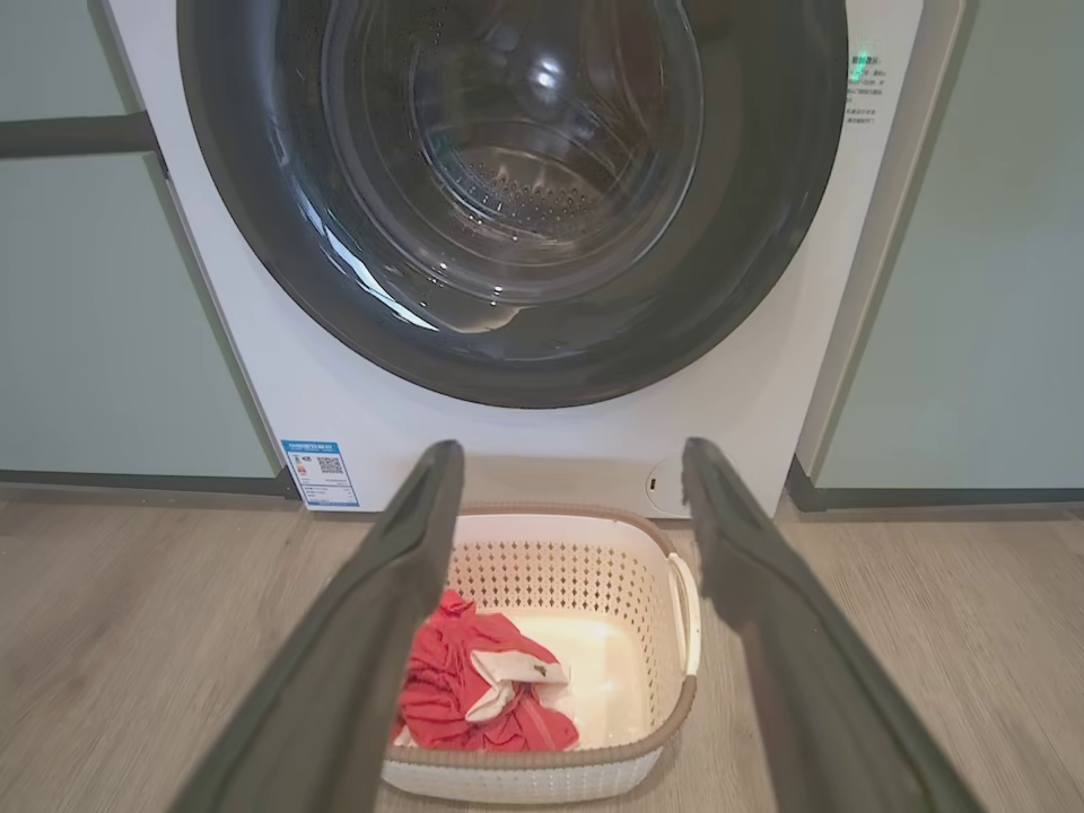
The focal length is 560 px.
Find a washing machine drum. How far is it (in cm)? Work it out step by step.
Pixel: (519, 173)
Edge pixels: (227, 203), (818, 203)
Apparent span = 818 - 227 = 591 px
Actual span ~ 47.2 cm
Distance from the camera = focal length * actual span / apparent span = 560 * 47.2 / 591 = 44.7 cm
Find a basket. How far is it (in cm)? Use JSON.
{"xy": [579, 571], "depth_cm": 59.6}
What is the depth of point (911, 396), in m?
0.594
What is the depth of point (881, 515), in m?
0.762
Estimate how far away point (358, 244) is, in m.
0.495
